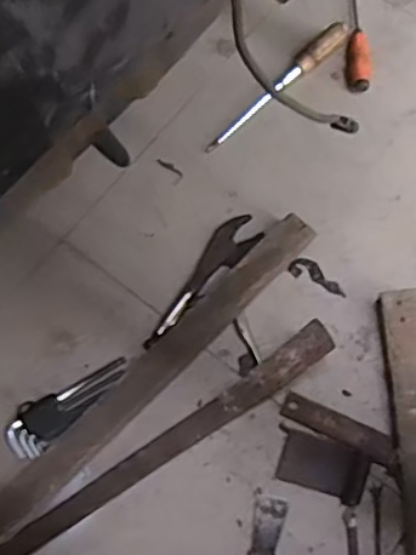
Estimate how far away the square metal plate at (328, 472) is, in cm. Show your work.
Edges: (281, 450), (366, 483)
Physical span ≈ 11.2 cm
Span in pixels = √((366 − 281)² + (483 − 450)²) = 91 px
Focal length ≈ 710 px
Distance from the camera = focal length × physical span ÷ span in pixels = 710 × 11.2 ÷ 91 = 87.4 cm
